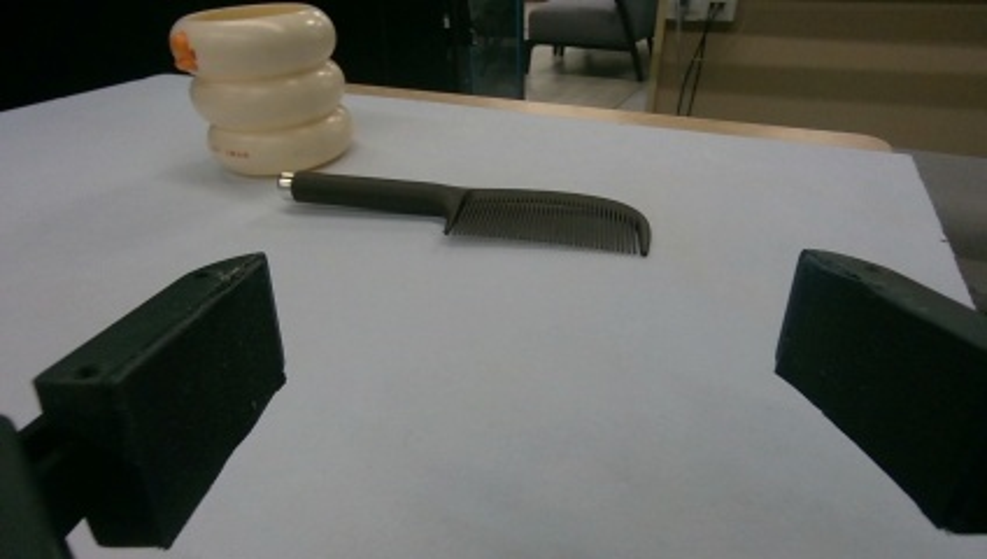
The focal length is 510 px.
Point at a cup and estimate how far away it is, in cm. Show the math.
Location: (254, 50)
Edge pixels: (192, 101), (341, 74)
Apparent size = √((341 − 192)² + (101 − 74)²) = 151 px
True size ≈ 9.7 cm
Depth = focal length × true size / apparent size = 510 × 9.7 / 151 = 32.8 cm
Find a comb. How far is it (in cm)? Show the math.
Location: (543, 215)
Edge pixels: (277, 188), (647, 228)
Apparent size = √((647 − 277)² + (228 − 188)²) = 372 px
True size ≈ 21.5 cm
Depth = focal length × true size / apparent size = 510 × 21.5 / 372 = 29.5 cm
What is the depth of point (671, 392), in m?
0.175
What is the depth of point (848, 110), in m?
1.286
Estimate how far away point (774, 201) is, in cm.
28.7
